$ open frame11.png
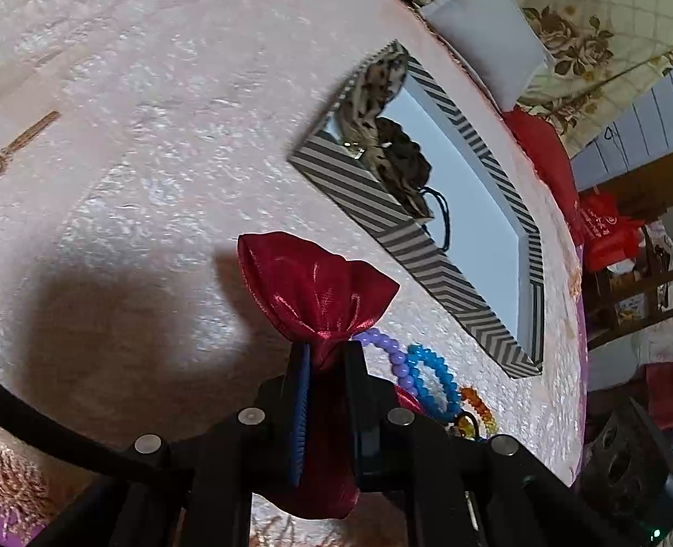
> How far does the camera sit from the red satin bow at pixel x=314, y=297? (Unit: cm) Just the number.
11.9
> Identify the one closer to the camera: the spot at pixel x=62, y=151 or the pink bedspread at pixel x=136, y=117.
spot at pixel x=62, y=151
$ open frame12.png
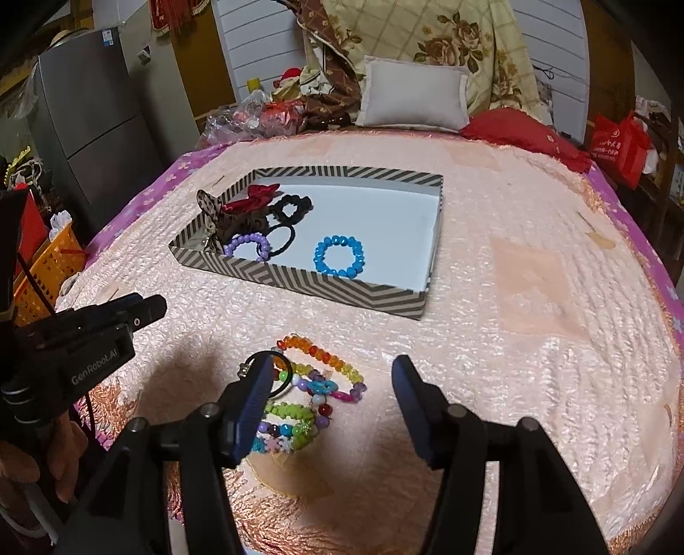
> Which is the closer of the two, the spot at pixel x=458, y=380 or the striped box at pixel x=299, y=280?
spot at pixel x=458, y=380
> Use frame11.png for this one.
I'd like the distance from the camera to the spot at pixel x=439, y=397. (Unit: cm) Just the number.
23.8
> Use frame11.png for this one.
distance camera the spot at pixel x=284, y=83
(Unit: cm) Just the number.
22.0
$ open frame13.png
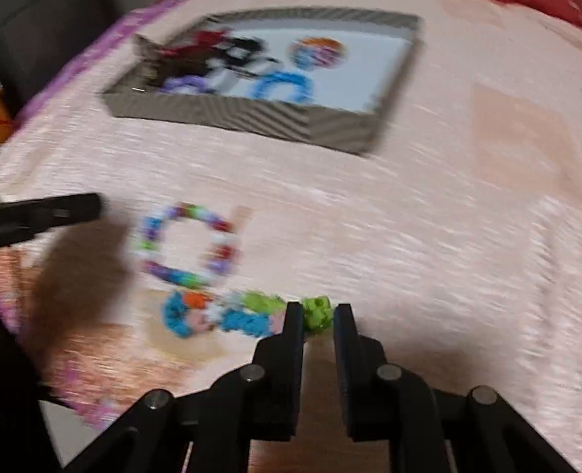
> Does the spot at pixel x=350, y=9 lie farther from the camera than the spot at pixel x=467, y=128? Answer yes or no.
Yes.
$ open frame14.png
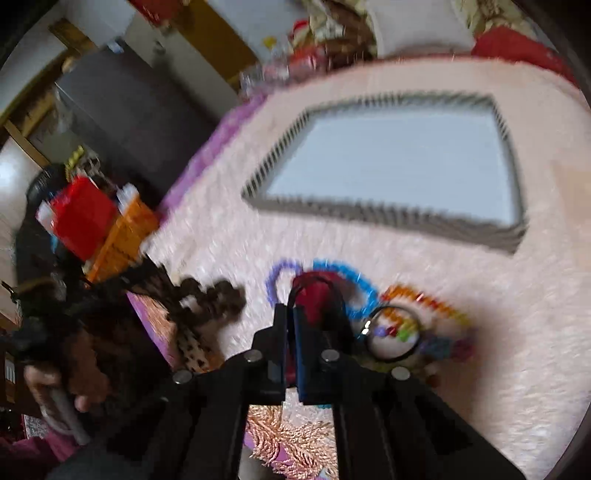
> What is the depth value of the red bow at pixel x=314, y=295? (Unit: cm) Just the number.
16.4
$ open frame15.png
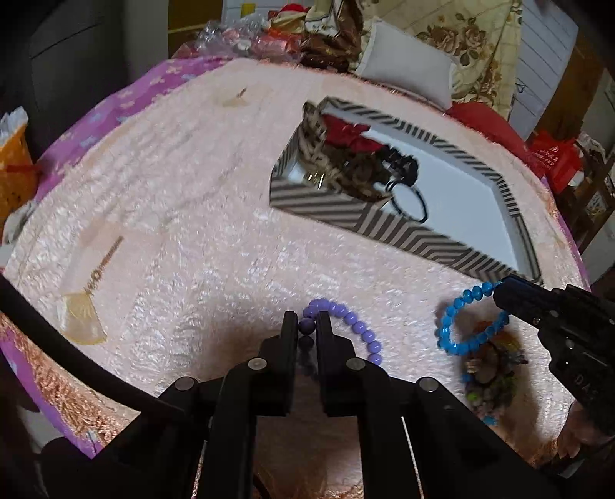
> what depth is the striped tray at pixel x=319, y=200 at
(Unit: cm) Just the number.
18.1
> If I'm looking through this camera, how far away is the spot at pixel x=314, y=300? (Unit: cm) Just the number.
16.6
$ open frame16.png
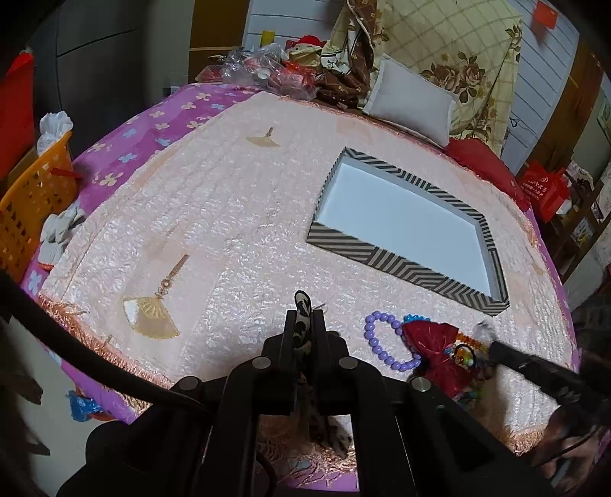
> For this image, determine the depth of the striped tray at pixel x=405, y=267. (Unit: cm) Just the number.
26.3
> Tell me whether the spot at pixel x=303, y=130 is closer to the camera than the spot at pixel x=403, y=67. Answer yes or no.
Yes.
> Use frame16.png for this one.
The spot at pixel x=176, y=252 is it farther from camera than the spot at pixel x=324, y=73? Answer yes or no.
No.
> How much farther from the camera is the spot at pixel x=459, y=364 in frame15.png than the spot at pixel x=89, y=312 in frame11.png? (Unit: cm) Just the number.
4.3
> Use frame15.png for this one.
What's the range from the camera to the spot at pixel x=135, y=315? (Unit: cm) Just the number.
13.4
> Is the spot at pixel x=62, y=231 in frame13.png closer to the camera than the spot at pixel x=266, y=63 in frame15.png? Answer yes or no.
Yes.
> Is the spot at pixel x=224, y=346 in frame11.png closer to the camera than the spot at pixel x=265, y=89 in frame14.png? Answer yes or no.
Yes.
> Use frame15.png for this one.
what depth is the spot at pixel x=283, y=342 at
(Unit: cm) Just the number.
9.4
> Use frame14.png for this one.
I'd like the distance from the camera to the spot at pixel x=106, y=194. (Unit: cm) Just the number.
92.2
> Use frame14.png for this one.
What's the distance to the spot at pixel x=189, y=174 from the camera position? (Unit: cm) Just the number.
69.1
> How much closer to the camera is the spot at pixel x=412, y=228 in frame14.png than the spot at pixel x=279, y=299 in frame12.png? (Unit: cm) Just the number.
8.7
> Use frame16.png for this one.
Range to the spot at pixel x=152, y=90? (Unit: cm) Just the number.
101.6
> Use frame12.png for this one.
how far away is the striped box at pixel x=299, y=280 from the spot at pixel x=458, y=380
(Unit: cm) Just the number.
16.1
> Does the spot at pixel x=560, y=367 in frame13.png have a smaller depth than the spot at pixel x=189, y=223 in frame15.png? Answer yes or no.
Yes.
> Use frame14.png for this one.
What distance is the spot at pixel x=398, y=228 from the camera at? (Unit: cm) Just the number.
18.4
